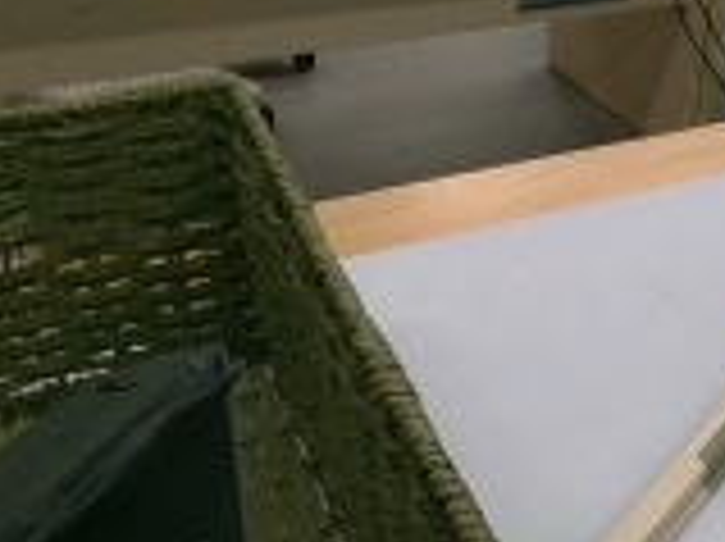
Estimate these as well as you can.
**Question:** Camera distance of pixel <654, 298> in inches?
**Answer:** About 17.6in

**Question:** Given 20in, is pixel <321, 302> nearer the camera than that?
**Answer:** Yes

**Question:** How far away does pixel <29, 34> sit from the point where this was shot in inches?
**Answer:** About 56.3in

